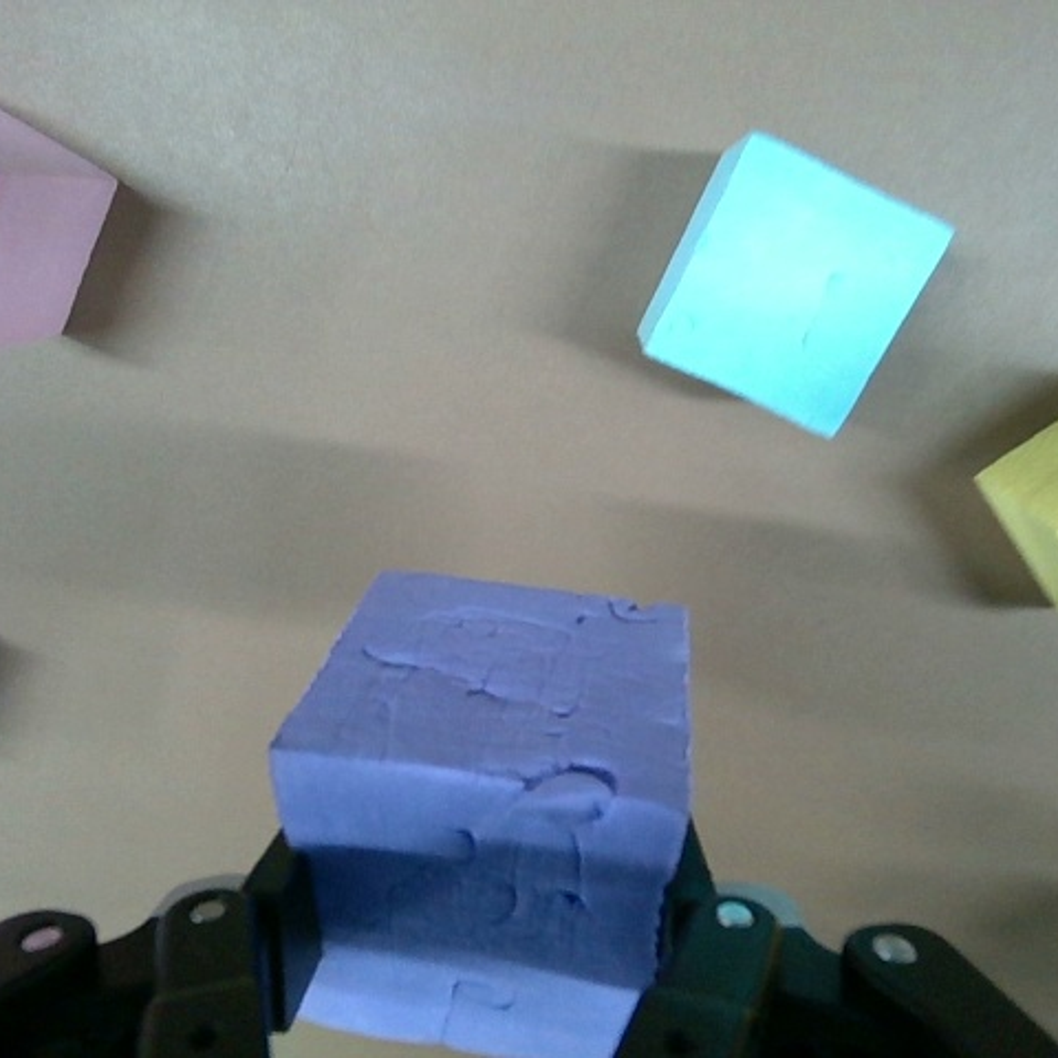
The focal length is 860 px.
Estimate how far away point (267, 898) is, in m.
0.121
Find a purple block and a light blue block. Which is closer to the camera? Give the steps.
Purple block: at (483, 776), depth ~ 11.8 cm
Light blue block: at (796, 274), depth ~ 22.3 cm
Compare the depths: 11.8 < 22.3
Closer: purple block
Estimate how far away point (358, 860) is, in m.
0.126
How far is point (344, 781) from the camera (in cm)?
12.1
